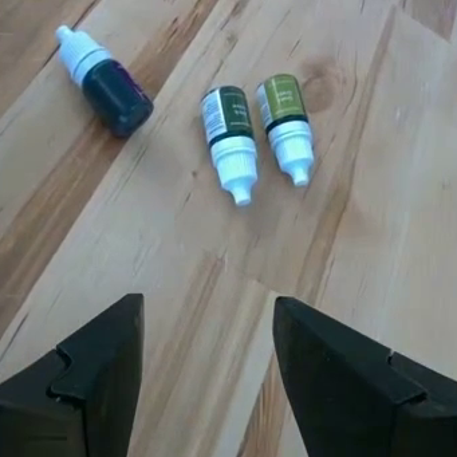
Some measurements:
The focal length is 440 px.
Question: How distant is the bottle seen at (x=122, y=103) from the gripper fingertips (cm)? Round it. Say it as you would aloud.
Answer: Ten centimetres

